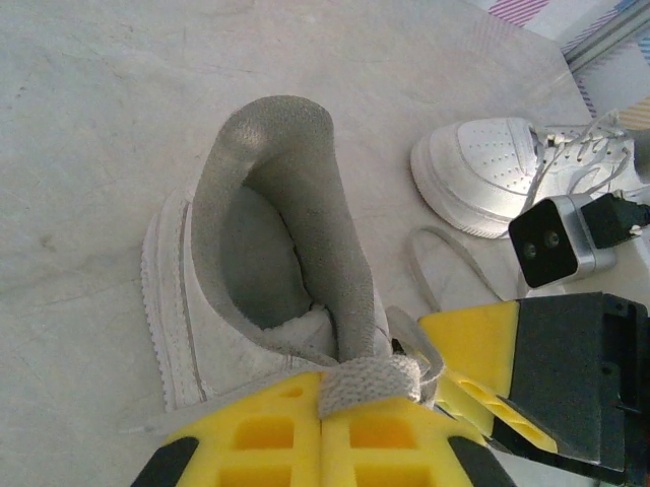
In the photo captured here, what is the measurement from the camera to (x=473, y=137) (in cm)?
31.8

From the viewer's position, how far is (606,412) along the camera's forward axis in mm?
129

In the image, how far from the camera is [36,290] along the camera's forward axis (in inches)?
7.17

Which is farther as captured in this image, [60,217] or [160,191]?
[160,191]

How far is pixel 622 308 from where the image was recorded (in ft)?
0.478

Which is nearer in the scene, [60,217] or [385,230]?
[60,217]

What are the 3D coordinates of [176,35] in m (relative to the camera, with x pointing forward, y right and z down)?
(0.273, -0.099, -0.145)

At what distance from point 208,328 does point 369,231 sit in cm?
18.2

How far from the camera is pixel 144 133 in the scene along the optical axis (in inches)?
9.28

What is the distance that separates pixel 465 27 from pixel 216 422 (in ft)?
1.876

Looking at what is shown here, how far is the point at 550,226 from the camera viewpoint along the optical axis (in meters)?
0.196

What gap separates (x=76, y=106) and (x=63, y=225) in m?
0.073

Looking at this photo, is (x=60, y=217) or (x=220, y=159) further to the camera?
(x=60, y=217)

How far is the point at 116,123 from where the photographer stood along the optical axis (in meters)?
0.229

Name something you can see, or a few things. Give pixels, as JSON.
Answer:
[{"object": "white lace", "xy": [366, 386]}]

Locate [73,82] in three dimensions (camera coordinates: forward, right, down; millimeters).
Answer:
(225, -140, -92)

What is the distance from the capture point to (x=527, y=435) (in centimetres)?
14.3

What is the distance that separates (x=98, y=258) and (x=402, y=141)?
0.865ft
